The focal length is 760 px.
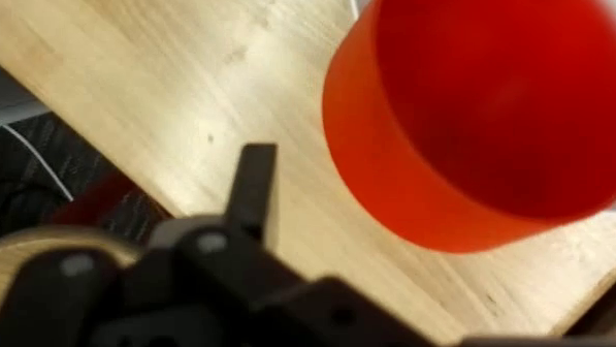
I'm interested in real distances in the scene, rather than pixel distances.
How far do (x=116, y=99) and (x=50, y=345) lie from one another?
0.896ft

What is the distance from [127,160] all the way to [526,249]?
0.616ft

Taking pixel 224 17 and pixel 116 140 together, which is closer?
pixel 224 17

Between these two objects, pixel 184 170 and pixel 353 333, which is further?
pixel 184 170

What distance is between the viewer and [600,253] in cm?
32.8

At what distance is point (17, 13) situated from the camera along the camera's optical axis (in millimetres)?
357

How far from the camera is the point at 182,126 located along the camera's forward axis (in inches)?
13.90

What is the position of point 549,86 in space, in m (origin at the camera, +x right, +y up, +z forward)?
(0.069, 0.025, 0.211)

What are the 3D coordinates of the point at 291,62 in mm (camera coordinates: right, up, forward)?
(-7, 50, 334)

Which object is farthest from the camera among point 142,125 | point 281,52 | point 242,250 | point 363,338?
point 142,125

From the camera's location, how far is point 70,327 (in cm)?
9.8

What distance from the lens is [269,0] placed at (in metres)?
0.33

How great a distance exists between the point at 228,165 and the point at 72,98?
0.08 meters

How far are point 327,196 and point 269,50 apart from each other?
71 millimetres

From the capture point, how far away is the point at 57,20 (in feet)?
1.16

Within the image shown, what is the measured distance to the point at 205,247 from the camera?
4.53 inches

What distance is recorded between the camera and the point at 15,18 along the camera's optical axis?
14.08 inches
